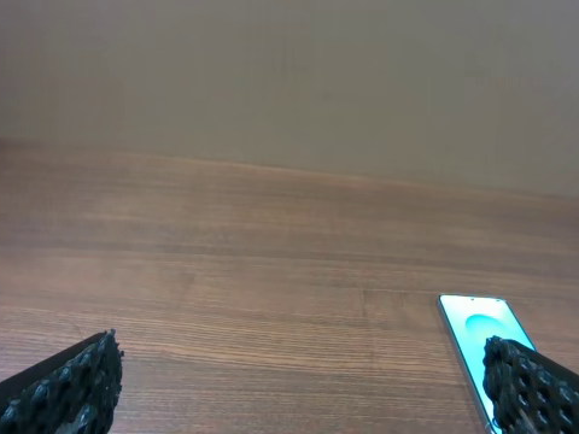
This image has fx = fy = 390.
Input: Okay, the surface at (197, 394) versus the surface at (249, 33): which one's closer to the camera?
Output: the surface at (197, 394)
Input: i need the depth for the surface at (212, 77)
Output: approximately 57.7 centimeters
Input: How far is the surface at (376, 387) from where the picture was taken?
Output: approximately 28.9 centimeters
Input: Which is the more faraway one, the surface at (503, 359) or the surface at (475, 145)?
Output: the surface at (475, 145)
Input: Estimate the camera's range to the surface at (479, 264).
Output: approximately 44.4 centimeters
